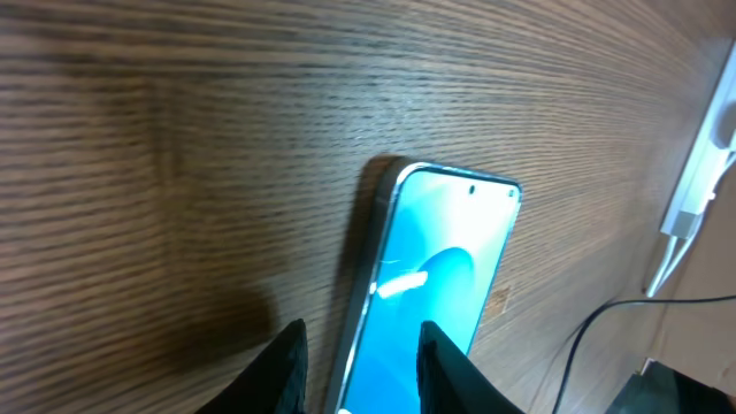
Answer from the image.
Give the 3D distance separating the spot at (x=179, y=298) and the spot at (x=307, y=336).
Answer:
around 4.0 cm
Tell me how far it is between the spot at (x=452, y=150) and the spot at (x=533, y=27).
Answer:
around 5.5 cm
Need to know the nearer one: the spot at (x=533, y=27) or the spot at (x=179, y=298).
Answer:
the spot at (x=179, y=298)
